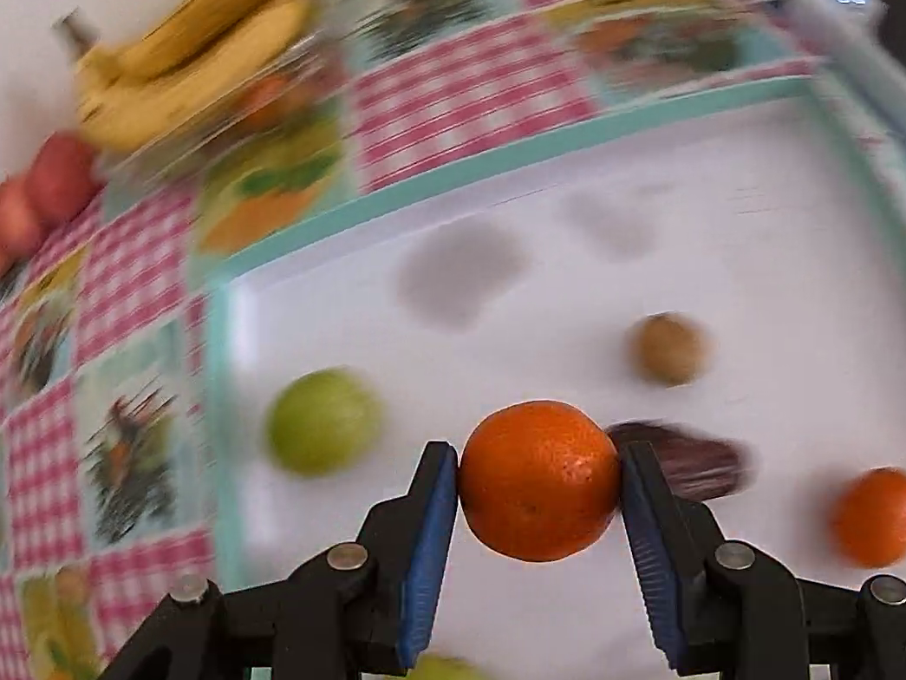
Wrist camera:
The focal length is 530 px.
From which side of the photo should a sideways-moving cover start so that the dark fruit near (696,462) stays visible longer than the orange near (540,481), right or left?
[A] right
[B] left
B
After exchanging the positions of the orange near (540,481) and the dark fruit near (696,462), would the camera see the dark fruit near (696,462) as the nearer of the two?
[A] yes
[B] no
A
After rotating the frame by 180°, which direction from the dark fruit near (696,462), right or left, would you look to find the orange near (540,481)?
[A] left
[B] right
B
If a photographer sorted just the orange near (540,481) and the small brown fruit near (670,347) into near and far layers, would the orange near (540,481) go in the foreground or the background?
[A] the background
[B] the foreground
B
